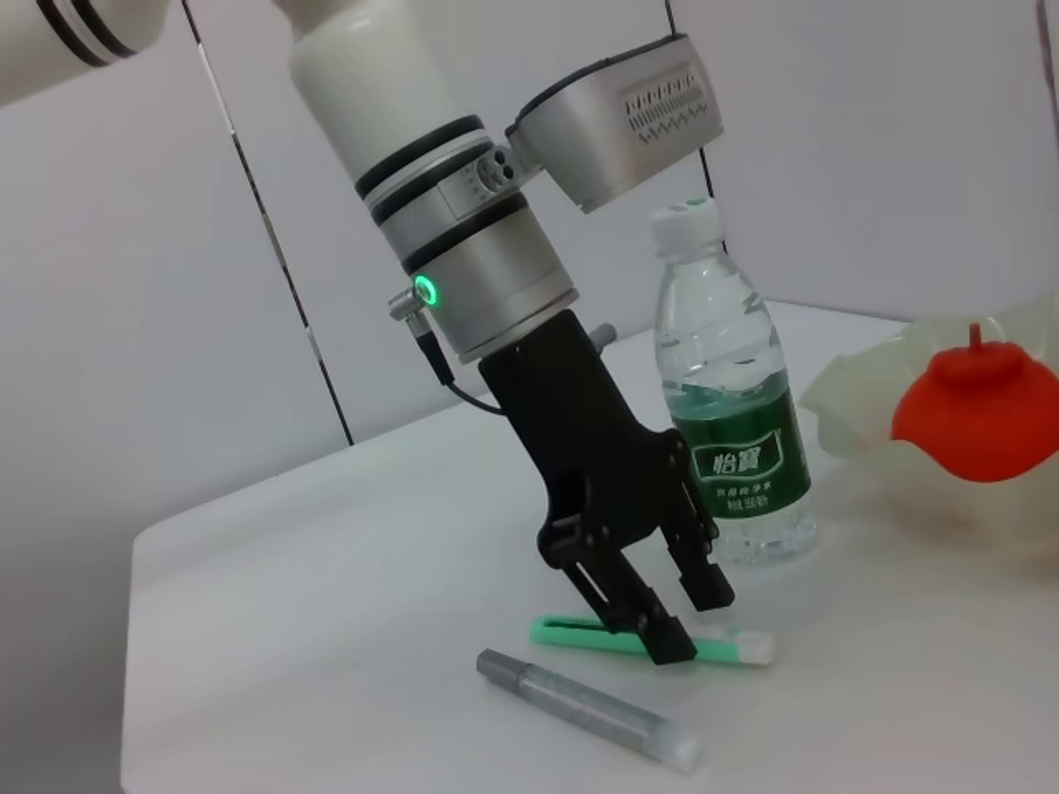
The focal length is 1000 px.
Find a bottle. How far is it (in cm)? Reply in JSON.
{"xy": [718, 354], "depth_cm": 45.9}
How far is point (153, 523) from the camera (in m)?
0.855
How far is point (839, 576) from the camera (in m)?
0.469
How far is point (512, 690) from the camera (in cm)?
45.2
